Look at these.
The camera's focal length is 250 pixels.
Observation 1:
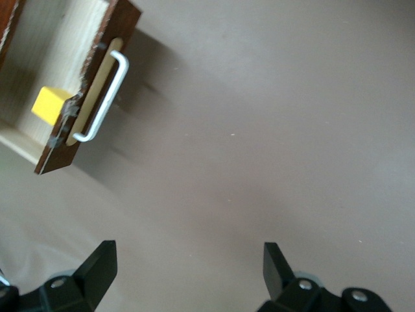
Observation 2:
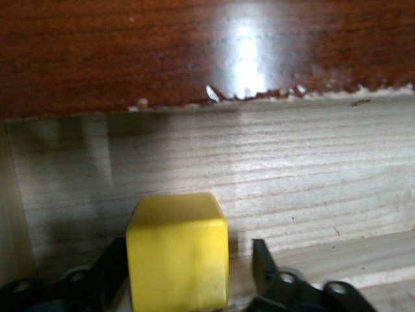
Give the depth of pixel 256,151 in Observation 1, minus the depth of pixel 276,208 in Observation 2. 0.359 m
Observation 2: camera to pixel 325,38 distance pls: Approximately 0.079 m
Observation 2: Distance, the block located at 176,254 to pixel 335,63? Approximately 0.105 m
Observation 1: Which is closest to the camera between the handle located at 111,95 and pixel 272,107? The handle located at 111,95
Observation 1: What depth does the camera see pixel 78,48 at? Approximately 0.448 m
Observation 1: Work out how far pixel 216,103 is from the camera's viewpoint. Approximately 0.537 m
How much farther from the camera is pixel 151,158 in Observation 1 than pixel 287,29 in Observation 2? 0.508 m
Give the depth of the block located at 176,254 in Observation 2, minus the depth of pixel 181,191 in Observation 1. -0.462 m
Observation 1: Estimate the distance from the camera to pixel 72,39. Approximately 0.447 m
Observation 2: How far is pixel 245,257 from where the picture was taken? Approximately 0.179 m
